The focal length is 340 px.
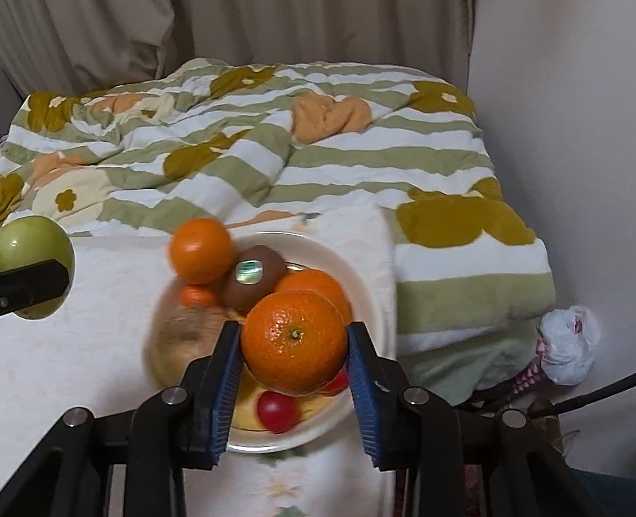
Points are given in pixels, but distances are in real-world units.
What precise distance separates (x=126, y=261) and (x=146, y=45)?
1173mm

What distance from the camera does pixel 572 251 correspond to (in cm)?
58.3

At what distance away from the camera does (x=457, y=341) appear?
1.496 feet

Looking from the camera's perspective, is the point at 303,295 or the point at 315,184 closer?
the point at 303,295

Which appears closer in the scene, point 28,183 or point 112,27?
point 28,183

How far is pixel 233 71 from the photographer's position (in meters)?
1.05

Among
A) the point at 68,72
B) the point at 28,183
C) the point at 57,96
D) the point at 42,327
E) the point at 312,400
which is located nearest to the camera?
the point at 312,400

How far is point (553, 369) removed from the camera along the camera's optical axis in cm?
51.6

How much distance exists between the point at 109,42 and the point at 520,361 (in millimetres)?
1689

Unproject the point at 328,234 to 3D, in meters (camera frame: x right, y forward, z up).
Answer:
(0.012, 0.355, 0.025)

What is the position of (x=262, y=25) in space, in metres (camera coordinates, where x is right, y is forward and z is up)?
(-0.202, 1.087, 0.925)

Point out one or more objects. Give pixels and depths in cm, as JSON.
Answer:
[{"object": "green striped floral quilt", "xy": [264, 159], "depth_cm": 69.4}, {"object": "white bowl", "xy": [360, 301], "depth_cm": 27.9}, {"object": "kiwi", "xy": [256, 277], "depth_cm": 27.3}, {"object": "orange mandarin", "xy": [294, 348], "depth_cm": 10.3}, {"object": "pale apple", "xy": [185, 340], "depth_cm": 21.7}, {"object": "white bag", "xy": [567, 345], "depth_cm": 50.3}]

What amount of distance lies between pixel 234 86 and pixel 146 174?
494 millimetres

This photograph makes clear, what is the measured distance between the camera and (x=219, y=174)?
617 mm

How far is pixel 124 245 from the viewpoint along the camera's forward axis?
1.224 ft

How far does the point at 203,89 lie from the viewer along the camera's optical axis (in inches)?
38.40

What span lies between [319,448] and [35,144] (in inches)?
50.64

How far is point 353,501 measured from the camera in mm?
196
